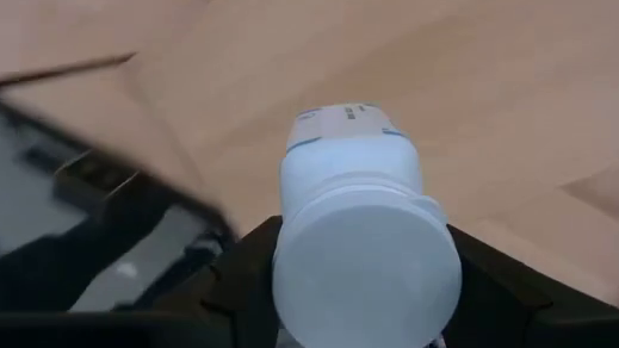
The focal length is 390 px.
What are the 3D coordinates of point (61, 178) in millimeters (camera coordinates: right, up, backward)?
(-180, -3, -285)

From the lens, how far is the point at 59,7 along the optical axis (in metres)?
0.290

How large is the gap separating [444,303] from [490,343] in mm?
12

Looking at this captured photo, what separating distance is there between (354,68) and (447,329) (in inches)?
6.52

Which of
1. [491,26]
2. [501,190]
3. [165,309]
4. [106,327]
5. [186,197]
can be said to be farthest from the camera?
[186,197]

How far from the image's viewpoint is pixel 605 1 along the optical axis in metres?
0.185

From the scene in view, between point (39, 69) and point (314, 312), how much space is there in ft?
1.108

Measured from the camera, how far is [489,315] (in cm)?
7.0

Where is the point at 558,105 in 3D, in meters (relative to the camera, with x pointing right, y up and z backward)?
(0.138, 0.038, -0.207)

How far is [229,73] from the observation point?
237 millimetres

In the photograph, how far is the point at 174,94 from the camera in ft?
0.816

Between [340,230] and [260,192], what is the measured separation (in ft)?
0.634

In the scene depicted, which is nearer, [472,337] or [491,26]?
[472,337]

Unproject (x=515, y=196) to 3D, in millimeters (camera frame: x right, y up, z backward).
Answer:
(126, -13, -232)

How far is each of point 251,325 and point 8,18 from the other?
13.93 inches

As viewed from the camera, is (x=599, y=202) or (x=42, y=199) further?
(x=42, y=199)

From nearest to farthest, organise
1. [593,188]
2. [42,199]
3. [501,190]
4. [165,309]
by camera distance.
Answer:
1. [165,309]
2. [501,190]
3. [593,188]
4. [42,199]

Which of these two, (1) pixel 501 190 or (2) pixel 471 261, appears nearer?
(2) pixel 471 261

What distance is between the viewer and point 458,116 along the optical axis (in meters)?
0.220

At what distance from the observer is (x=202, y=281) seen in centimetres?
6.8

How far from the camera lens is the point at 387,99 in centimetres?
22.5

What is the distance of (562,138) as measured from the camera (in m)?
0.214

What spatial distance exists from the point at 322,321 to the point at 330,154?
0.039m
